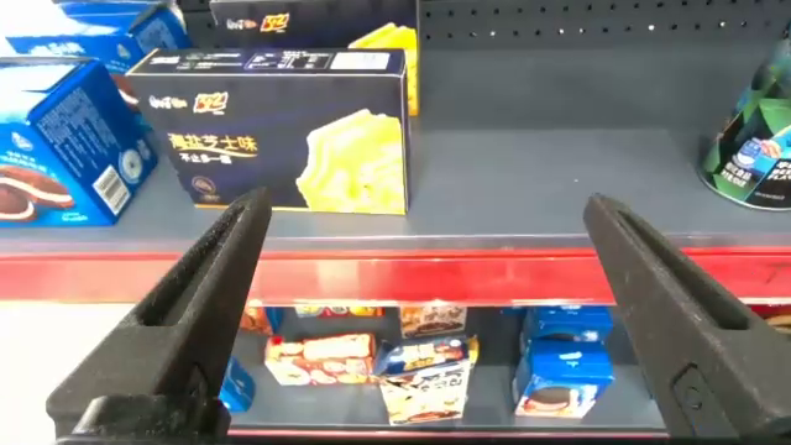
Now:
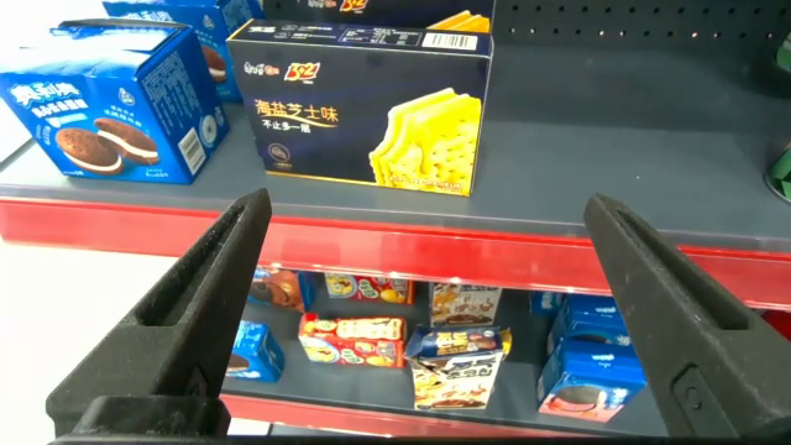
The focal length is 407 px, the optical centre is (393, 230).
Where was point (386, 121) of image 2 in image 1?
[306, 147]
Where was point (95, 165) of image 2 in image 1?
[4, 213]
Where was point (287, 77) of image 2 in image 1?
[196, 109]
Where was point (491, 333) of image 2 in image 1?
[458, 342]
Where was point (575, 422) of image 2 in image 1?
[551, 421]
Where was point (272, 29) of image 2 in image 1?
[176, 59]
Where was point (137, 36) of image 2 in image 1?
[36, 73]
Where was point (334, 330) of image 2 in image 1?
[301, 352]
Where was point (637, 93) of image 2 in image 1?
[575, 92]
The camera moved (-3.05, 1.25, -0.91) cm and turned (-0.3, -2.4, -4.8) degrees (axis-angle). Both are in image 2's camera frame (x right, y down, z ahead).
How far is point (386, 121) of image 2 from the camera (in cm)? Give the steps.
In image 1: (306, 147)
Lens distortion: small
Corrected for the turn = (306, 147) rotated by (0.3, 2.4, 4.8) degrees = (331, 139)
Parallax in x = 331 - 386 = -55 px
Pixels from centre = 331 - 393 = -62 px
Depth = (focal length × move right - pixels from centre × move ahead) / parallax = (407 × (-3.05) - (-62) × (-0.91)) / (-55) = (-1241.35 - 56.42) / (-55) = -1297.77 / (-55) = 23.6 cm
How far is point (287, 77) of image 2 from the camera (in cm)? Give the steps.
In image 1: (196, 109)
Lens distortion: small
Corrected for the turn = (196, 109) rotated by (0.3, 2.4, 4.8) degrees = (227, 94)
Parallax in x = 227 - 287 = -60 px
Pixels from centre = 227 - 393 = -166 px
Depth = (focal length × move right - pixels from centre × move ahead) / parallax = (407 × (-3.05) - (-166) × (-0.91)) / (-60) = (-1241.35 - 151.06) / (-60) = -1392.41 / (-60) = 23.2 cm
